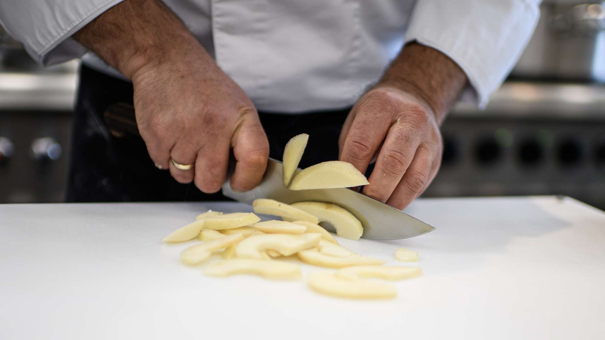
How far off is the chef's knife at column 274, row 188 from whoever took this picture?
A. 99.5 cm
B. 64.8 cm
B.
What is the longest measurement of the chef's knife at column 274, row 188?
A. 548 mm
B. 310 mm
B.
